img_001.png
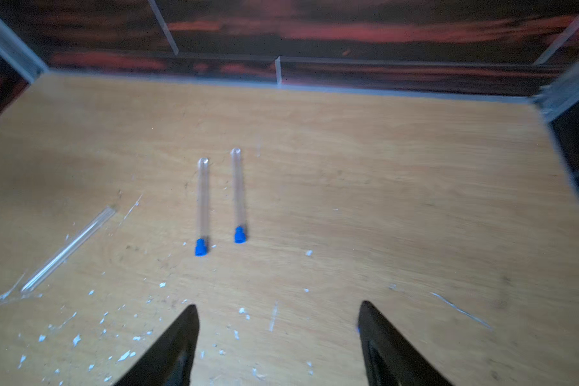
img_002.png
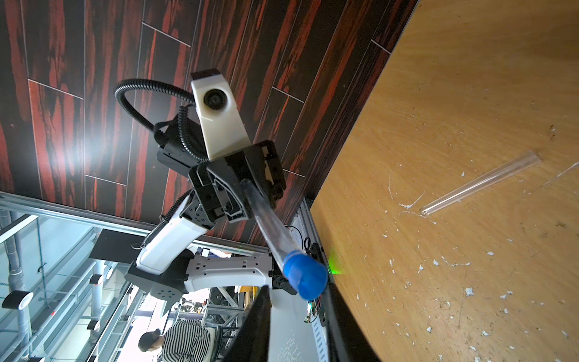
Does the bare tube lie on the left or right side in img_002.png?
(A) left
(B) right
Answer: (B)
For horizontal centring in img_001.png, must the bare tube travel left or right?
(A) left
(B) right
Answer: (B)
